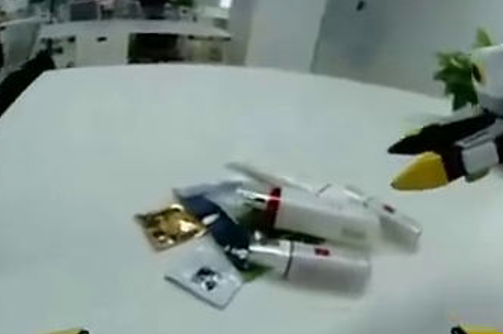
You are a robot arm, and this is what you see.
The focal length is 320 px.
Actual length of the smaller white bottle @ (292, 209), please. approximately 0.5 feet
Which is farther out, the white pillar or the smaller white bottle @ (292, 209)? the white pillar
